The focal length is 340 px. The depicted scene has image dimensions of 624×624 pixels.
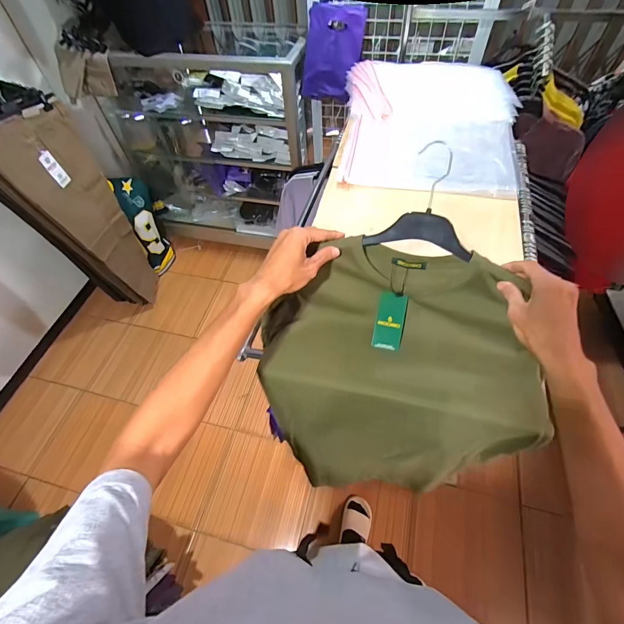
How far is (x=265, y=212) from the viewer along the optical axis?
1933mm

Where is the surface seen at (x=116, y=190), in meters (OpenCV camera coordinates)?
(-0.926, -0.576, 1.625)

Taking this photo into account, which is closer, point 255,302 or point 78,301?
point 255,302

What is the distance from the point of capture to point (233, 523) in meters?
1.32

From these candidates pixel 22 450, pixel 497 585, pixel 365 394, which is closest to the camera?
pixel 365 394

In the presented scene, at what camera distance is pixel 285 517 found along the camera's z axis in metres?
1.34

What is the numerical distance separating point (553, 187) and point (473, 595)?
1407mm

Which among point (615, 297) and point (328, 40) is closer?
point (328, 40)

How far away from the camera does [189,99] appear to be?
1475mm

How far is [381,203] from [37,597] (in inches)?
32.32

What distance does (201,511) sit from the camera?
1.35 m

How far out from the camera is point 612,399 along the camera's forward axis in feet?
5.04

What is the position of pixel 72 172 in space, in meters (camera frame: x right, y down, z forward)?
(-0.907, -0.530, 1.300)

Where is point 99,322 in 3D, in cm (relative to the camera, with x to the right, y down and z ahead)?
(-113.2, 5.8, 182.8)

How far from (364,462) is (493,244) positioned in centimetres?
49.7

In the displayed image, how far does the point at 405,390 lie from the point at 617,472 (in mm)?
270

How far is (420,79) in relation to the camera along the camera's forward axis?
3.383 ft

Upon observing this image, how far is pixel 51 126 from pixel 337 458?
141.6 cm

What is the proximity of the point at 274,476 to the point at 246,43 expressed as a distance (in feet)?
7.69

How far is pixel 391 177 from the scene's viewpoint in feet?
2.68

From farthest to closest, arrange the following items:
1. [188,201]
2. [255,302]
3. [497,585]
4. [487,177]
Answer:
[188,201], [497,585], [487,177], [255,302]

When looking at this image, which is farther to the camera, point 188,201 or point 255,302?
point 188,201

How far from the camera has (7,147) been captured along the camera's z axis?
106.7 centimetres
